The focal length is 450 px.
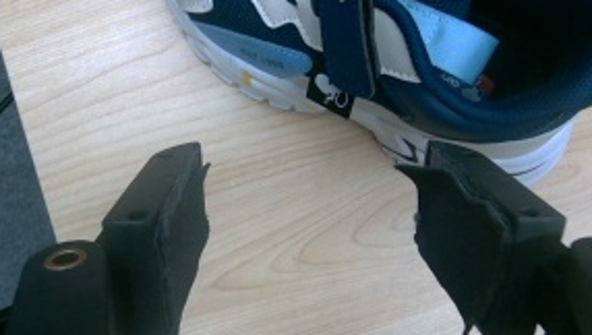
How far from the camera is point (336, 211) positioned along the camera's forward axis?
23.5cm

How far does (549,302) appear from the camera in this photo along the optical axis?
7.7 centimetres

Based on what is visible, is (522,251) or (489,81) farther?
(489,81)

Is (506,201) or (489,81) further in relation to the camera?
(489,81)

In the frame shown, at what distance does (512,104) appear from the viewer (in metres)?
0.152

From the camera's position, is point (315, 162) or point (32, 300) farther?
point (315, 162)

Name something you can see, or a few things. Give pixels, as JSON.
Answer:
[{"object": "upright shoe", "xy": [425, 34]}]

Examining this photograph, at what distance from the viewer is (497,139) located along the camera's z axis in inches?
6.31

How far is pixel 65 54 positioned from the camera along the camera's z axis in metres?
0.242

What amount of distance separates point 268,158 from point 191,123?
45 millimetres

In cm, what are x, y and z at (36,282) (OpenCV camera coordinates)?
(-3.9, 1.7, 6.6)

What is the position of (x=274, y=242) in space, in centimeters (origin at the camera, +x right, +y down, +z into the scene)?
(-1.1, 3.9, 23.2)

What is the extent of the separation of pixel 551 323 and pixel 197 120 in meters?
0.196

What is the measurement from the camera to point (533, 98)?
14.8cm

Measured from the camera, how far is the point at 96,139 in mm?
236

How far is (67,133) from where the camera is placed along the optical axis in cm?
23.6

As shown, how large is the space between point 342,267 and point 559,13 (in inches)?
5.67

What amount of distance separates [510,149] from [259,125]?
0.121 m
